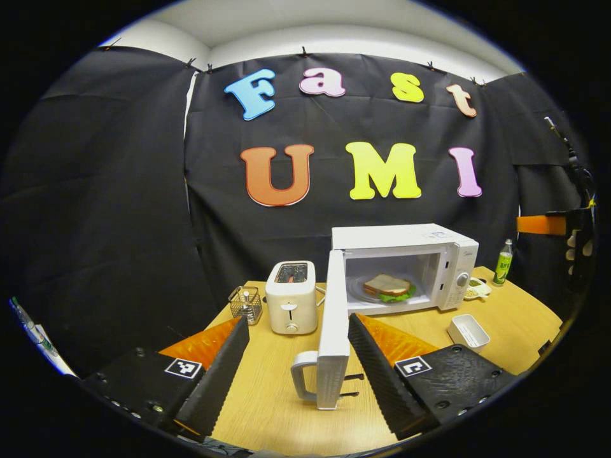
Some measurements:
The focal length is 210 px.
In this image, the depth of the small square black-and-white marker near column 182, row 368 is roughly 6 centimetres.
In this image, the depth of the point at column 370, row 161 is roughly 83 centimetres.
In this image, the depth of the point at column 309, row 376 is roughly 31 centimetres.
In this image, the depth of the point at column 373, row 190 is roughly 85 centimetres.
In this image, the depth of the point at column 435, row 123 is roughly 76 centimetres.
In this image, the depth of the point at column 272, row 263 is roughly 86 centimetres.
